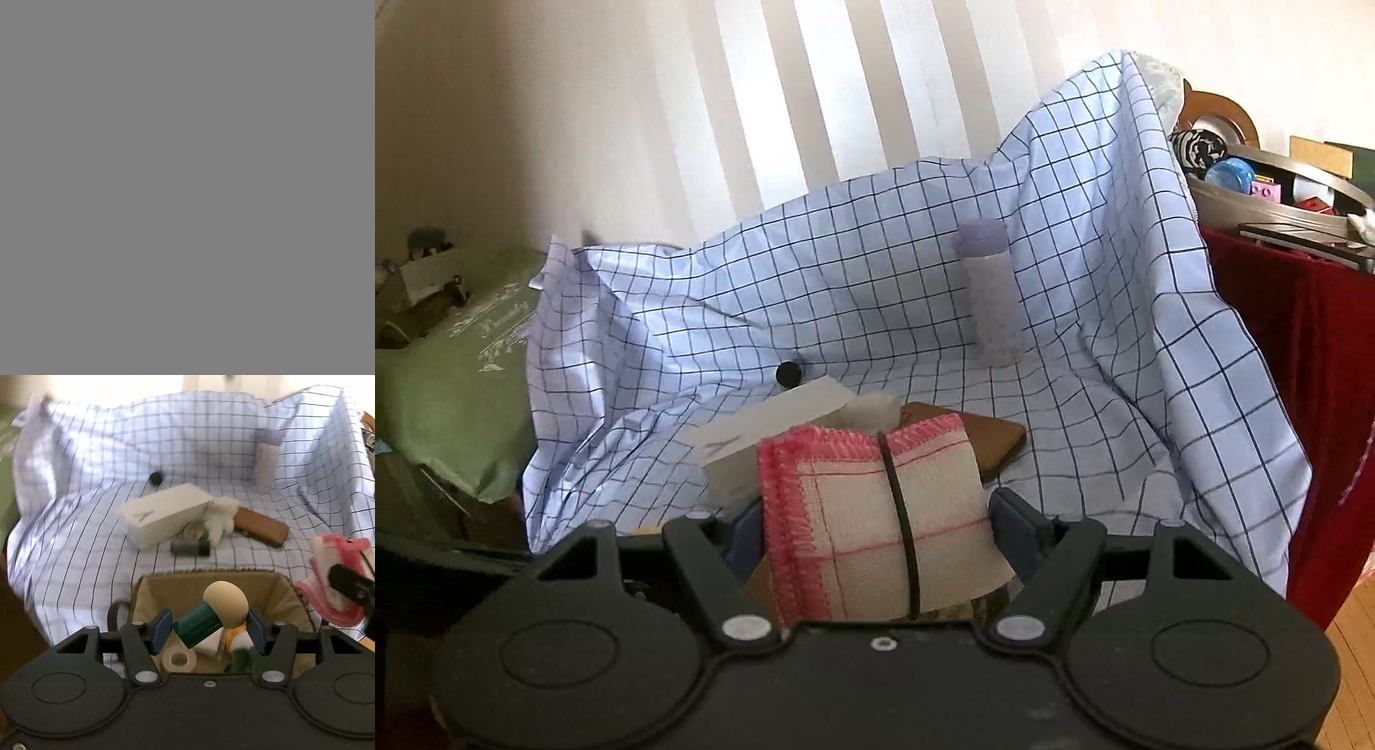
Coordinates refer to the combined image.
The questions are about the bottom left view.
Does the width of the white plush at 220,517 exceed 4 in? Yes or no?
no

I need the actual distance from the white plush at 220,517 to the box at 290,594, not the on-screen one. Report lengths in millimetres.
192 mm

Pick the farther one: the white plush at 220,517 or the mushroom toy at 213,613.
the white plush

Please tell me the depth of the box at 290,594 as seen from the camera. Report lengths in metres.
0.302 m

